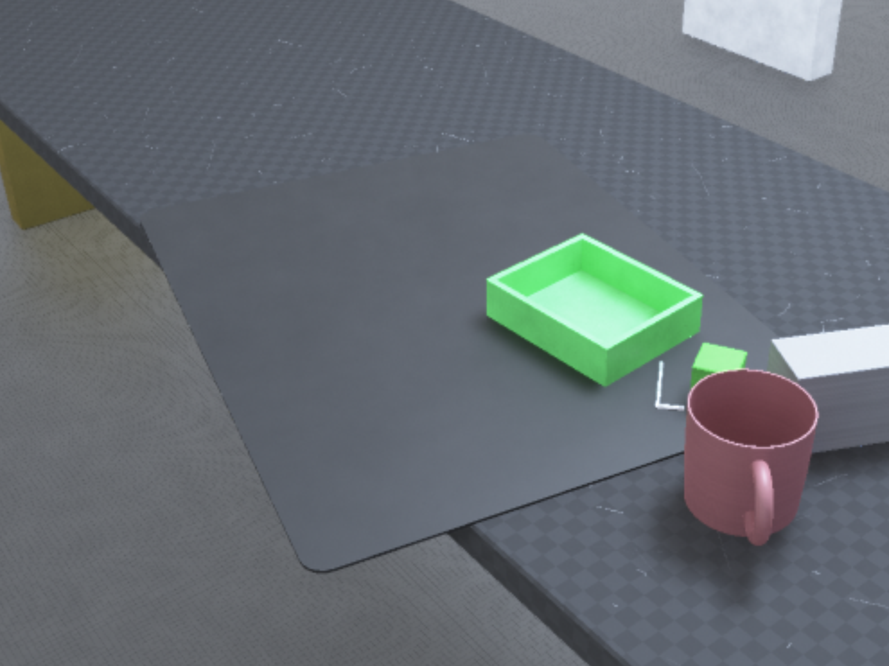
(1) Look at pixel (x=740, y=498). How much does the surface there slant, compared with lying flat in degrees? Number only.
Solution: 87
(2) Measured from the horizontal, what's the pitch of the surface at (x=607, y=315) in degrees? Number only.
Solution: 0
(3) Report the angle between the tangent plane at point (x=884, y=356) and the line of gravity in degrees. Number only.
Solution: 89
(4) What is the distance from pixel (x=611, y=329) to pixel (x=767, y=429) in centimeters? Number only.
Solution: 17.2
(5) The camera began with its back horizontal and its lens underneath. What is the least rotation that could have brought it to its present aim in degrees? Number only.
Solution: 56
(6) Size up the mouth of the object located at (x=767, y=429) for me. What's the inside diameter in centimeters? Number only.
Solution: 7.3
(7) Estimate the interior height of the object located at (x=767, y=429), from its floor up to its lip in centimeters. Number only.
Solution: 6.5
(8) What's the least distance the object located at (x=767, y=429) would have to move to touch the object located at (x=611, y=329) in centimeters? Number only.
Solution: 9.7
